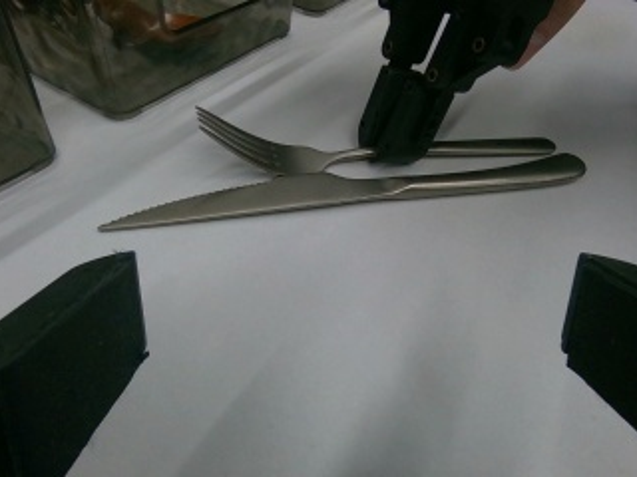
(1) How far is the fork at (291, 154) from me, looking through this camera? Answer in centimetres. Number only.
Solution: 20.2
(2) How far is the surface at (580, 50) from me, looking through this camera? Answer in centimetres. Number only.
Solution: 34.6
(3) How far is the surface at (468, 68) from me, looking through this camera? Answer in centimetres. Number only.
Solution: 16.9
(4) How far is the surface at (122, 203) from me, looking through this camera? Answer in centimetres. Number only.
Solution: 17.4
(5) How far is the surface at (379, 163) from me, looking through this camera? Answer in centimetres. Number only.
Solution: 21.3
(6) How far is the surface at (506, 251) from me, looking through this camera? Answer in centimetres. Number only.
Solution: 18.5
